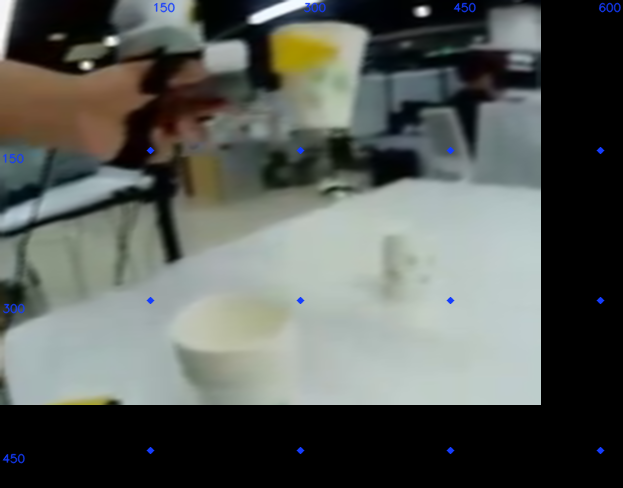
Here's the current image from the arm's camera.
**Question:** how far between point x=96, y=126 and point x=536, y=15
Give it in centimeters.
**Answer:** 555.4

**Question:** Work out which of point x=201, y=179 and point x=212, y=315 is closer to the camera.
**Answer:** point x=212, y=315

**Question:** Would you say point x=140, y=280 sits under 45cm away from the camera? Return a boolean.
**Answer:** False

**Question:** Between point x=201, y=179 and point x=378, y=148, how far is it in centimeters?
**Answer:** 255.0

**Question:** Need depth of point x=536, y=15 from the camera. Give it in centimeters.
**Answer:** 382.7

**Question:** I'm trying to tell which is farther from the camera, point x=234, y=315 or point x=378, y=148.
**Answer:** point x=378, y=148

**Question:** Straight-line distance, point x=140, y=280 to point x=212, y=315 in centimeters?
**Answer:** 42.6

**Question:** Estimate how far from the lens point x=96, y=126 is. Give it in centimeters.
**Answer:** 29.5

